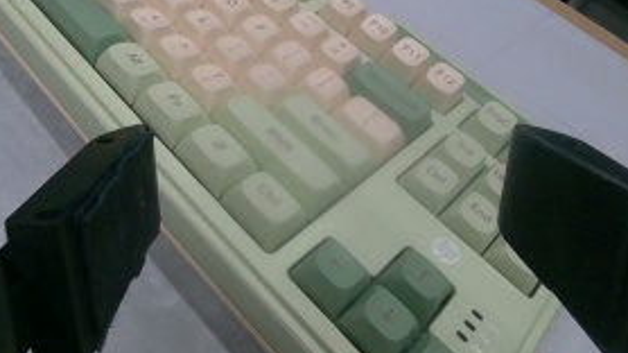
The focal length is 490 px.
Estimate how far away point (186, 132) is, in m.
0.162
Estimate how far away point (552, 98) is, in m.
0.307
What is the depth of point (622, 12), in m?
1.432
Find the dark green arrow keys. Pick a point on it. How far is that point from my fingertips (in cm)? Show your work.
Where the fingertips would meet: pixel (329, 169), depth ≈ 11.2 cm
Dark green arrow keys: pixel (385, 304), depth ≈ 13.6 cm
Ahead = object depth − fingertip depth = 13.6 − 11.2 = 2.4 cm
Right of the fingertips ≈ 1.7 cm
Down from the fingertips ≈ 3.9 cm
Straight-line distance = √(ahead² + right² + down²) = √(2.4² + 1.7² + 3.9²) = 4.9 cm
